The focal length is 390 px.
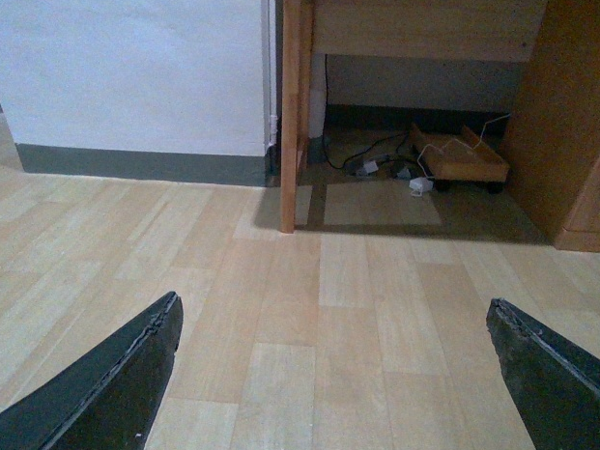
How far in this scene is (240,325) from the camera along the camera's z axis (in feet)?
2.555

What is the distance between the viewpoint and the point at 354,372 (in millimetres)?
686

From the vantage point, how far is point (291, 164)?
93.6 centimetres

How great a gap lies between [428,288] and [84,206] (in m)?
1.029

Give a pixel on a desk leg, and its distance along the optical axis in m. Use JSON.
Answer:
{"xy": [292, 118], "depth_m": 0.883}

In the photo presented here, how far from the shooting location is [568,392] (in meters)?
0.074

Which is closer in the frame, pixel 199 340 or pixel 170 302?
pixel 170 302

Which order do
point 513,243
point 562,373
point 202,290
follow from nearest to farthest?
point 562,373 → point 202,290 → point 513,243

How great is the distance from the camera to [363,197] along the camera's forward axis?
1.296 m

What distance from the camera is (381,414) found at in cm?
61.5

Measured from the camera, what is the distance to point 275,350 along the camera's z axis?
2.380 feet

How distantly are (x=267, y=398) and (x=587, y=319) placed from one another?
2.343 feet

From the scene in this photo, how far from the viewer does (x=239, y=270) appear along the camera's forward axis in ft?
3.083

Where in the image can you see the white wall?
[137,70]

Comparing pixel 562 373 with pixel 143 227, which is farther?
pixel 143 227

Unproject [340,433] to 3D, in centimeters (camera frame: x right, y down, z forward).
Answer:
(6.3, 32.2, 59.0)

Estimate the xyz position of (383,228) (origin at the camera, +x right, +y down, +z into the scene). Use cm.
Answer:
(24.4, 1.0, 113.5)

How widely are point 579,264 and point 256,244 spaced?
86.0 cm

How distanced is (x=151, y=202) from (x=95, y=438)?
122.9 centimetres
